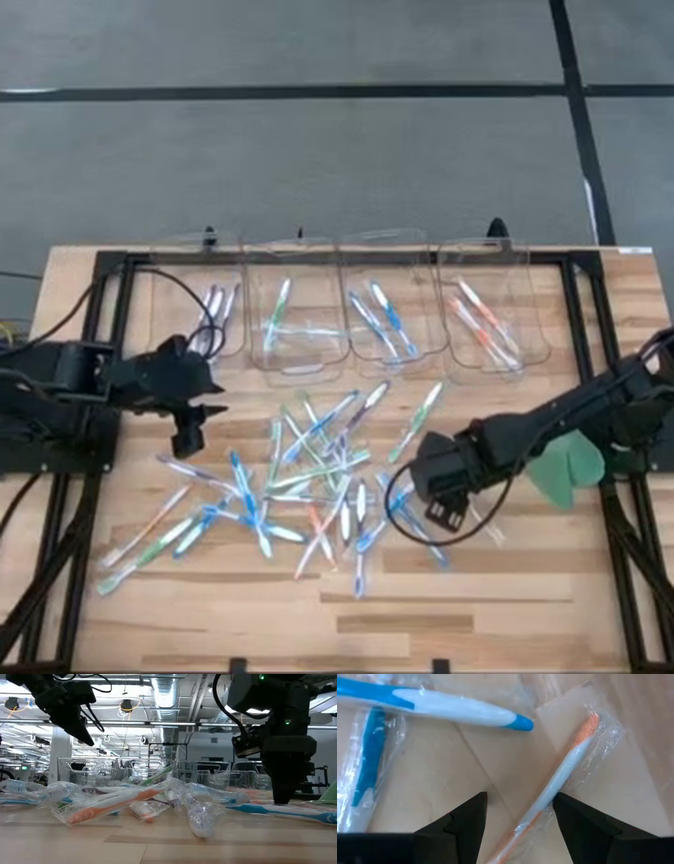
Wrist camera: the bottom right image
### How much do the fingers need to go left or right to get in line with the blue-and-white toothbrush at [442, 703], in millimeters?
left by 38

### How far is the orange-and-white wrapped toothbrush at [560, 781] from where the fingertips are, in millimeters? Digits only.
28

